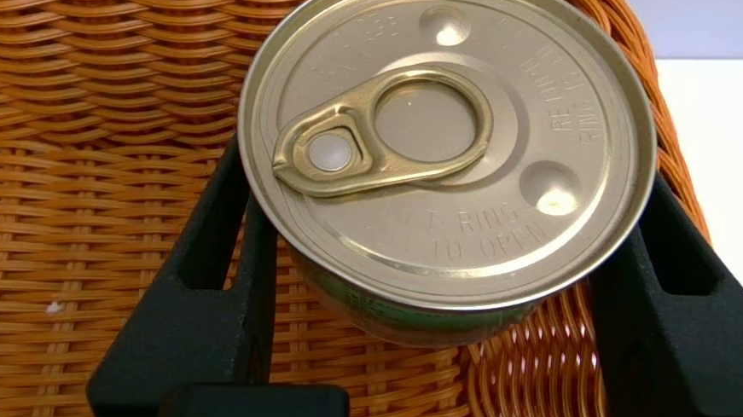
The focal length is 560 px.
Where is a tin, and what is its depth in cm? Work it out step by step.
Location: (421, 131)
Endpoints: (286, 238), (612, 40)
Size in the image = sqrt((612 - 286)^2 + (238 - 40)^2) = 381 px
True size: about 6.9 cm
Depth = focal length * true size / size in the image = 560 * 6.9 / 381 = 10.1 cm
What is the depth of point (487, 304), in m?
0.082
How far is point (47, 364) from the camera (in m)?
0.160
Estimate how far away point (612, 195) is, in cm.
9.0
